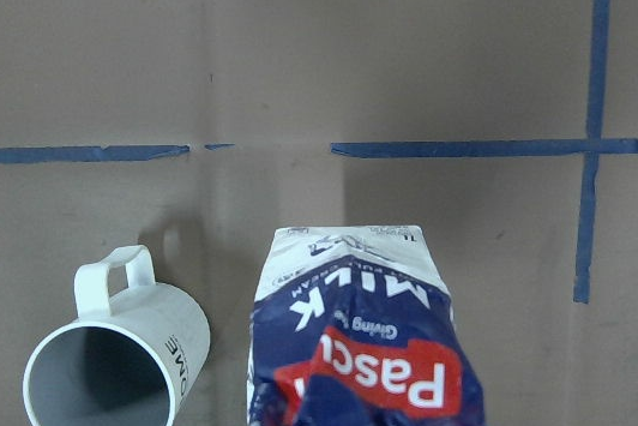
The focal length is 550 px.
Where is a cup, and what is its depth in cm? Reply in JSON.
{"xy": [110, 377], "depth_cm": 36.7}
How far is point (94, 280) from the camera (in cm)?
29.7
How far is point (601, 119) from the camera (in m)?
0.35
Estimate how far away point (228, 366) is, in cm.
39.0
